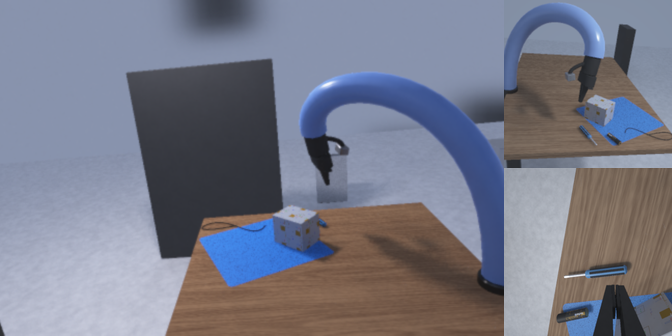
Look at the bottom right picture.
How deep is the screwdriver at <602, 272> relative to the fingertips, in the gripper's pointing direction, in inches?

4.5 in

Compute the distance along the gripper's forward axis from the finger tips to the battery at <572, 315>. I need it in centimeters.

9.9 cm

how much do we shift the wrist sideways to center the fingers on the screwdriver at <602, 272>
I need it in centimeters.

left 1.6 cm

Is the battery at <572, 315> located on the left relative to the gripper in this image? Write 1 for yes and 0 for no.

1

